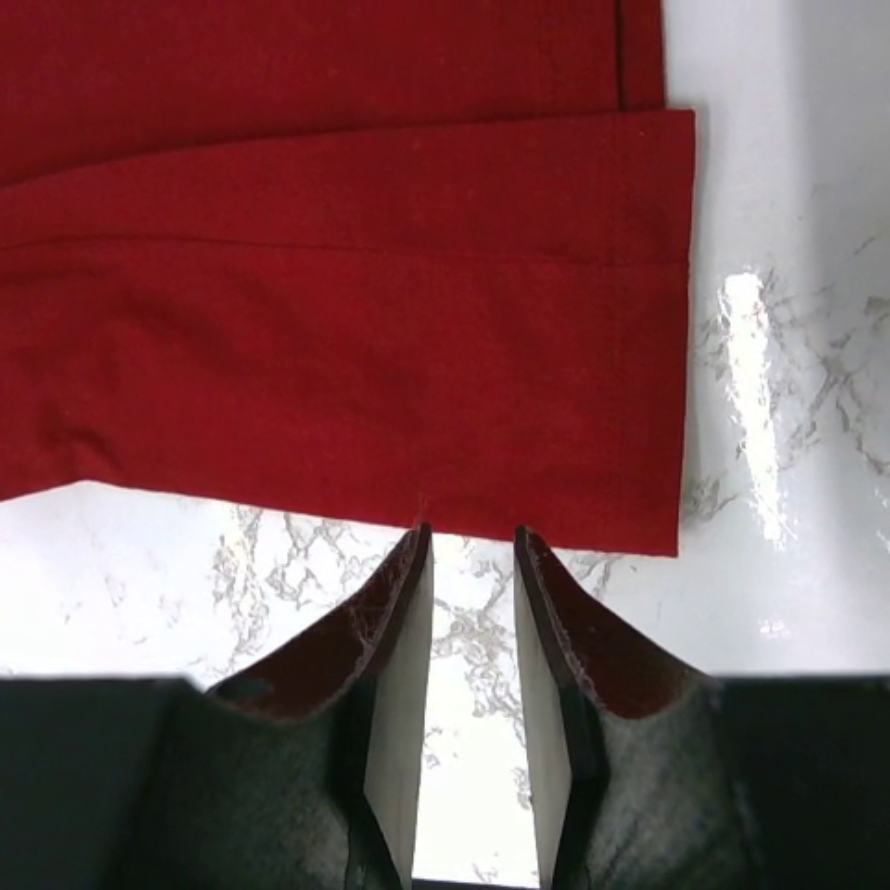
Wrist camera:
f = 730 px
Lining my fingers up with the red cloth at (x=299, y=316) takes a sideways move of 0.05 m left.
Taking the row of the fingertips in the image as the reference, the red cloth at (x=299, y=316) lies above it.
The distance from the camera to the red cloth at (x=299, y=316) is 0.23 m.
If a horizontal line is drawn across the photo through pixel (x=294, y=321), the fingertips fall below it.
